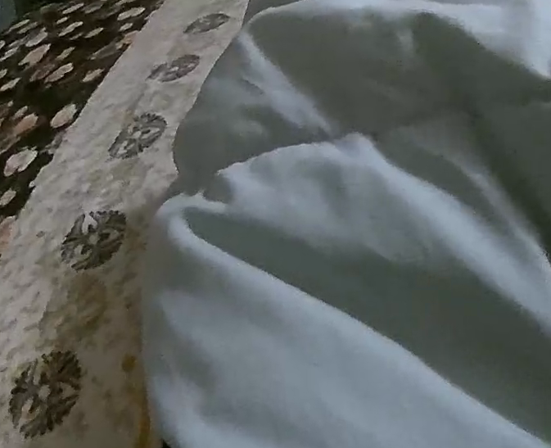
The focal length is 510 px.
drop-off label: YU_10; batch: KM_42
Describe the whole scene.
A large pale cloth lies in soft folds in dim light. It rests beside and over a patterned surface, which has a beige band with dark round motifs and a darker area with light blotches.
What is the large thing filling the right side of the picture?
A pale, crumpled piece of fabric
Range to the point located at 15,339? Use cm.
~25.5 cm
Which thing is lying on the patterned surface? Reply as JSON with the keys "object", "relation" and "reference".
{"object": "pale cloth", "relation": "on", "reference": "patterned surface"}
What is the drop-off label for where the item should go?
The drop-off label is YU_10.
